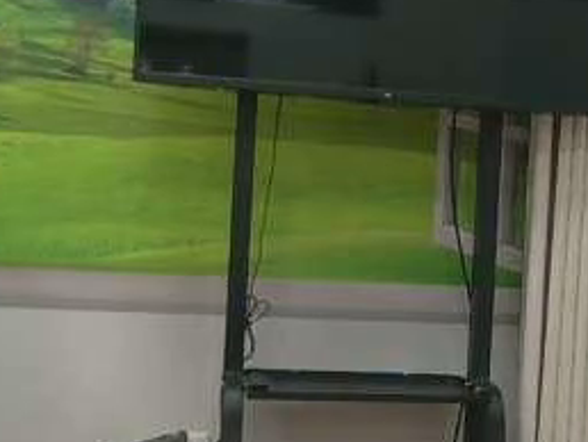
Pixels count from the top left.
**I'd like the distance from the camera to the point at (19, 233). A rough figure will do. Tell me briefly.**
Looks like 1.9 m.

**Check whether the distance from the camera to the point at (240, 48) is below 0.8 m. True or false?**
false

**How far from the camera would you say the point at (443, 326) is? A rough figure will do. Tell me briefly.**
Its depth is about 2.0 m.

